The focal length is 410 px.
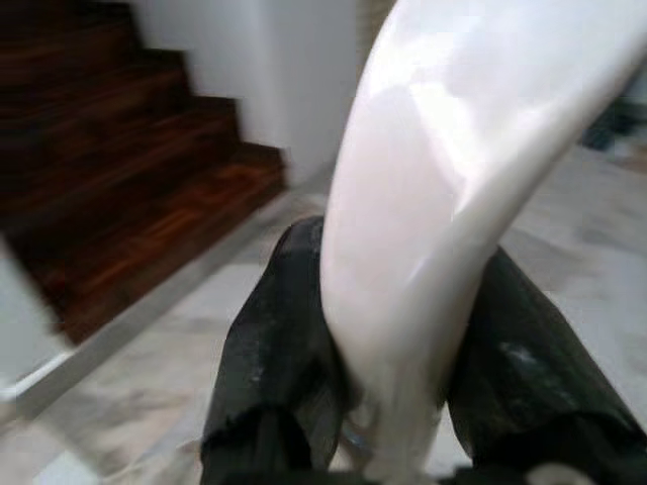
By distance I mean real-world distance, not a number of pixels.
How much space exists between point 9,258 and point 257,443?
0.976 m

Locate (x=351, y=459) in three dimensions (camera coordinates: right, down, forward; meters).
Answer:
(0.005, 0.039, 0.072)

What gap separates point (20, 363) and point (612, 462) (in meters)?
1.110

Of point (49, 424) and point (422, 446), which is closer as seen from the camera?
point (422, 446)

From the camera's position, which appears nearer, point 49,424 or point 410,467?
point 410,467

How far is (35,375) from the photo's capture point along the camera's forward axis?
3.014 ft

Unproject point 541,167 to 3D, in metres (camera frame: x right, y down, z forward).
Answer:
(0.038, -0.012, 0.071)

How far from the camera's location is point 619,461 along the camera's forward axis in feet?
0.230

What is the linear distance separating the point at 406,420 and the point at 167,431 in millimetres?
970

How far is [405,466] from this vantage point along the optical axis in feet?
0.254

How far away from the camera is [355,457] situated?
0.237 ft

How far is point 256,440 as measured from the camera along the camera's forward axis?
0.074m

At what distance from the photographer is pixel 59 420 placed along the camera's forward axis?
0.927m

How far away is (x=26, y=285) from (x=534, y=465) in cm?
103.0

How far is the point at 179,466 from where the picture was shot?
0.834m

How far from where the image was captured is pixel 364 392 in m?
0.065

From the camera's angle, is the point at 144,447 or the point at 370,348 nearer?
the point at 370,348

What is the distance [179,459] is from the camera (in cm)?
84.3

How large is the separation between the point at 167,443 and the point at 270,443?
946mm

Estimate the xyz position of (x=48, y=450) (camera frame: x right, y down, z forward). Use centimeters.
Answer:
(-59.3, 45.6, 87.8)

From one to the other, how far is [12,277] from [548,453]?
1015mm
